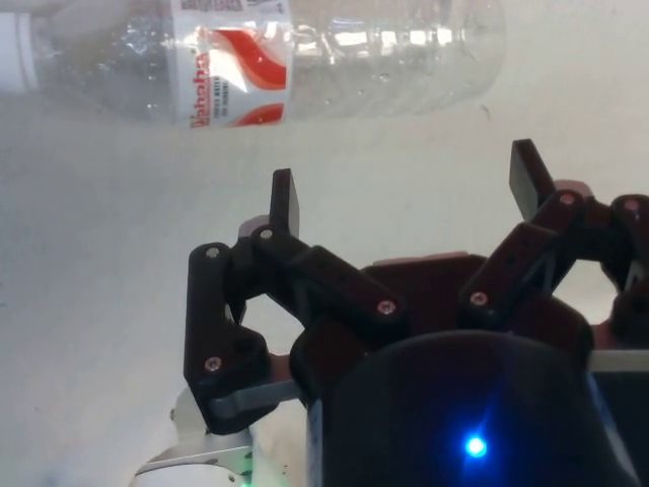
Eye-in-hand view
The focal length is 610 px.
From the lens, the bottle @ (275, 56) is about 0.259 m away.
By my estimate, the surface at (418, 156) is 0.408 m from the camera.
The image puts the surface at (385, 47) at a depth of 0.273 m.
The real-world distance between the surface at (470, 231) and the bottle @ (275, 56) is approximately 0.268 m.
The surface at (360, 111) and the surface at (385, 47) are 0.032 m apart.
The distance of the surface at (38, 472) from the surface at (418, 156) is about 0.444 m.
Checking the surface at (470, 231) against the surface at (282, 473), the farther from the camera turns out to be the surface at (282, 473).
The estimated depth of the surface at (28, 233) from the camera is 0.367 m.
